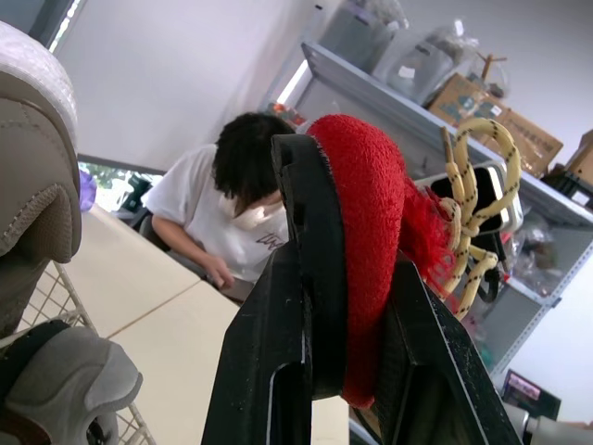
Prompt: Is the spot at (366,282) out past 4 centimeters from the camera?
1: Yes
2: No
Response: 1

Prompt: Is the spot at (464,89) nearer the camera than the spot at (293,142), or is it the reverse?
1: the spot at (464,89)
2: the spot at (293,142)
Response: 2

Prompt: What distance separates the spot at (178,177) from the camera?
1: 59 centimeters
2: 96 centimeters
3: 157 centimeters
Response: 2

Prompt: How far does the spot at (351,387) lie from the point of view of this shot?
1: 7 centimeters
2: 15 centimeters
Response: 1

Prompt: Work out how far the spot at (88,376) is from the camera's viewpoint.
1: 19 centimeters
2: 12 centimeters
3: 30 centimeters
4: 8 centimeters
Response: 1

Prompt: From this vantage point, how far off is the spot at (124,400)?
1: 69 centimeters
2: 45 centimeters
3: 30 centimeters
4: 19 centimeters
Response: 4

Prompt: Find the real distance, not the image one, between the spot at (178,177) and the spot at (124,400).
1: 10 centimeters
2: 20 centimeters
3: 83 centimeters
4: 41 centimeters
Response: 3

